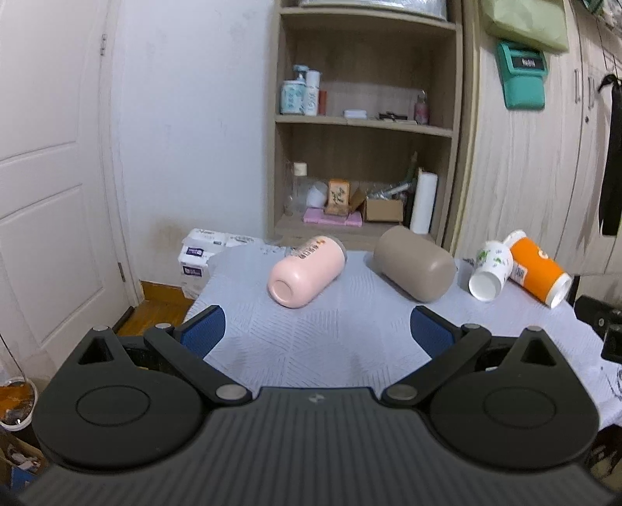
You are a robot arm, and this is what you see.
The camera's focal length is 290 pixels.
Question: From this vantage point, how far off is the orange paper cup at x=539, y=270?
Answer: 366 millimeters

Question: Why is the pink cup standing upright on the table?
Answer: The pink cup isn't upright; it is lying on its side.

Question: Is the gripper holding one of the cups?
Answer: No, it's empty.

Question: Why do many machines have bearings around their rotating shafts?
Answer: Bearings support the shaft and cut friction so that it turns smoothly with less wear.

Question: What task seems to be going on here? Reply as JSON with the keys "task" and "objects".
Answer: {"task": "probably picking up or setting upright the cups lying on the table", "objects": ["pink cup", "taupe cup", "white paper cup with a green pattern", "orange paper cup"]}

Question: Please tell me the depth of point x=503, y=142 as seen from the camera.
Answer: 592 millimeters

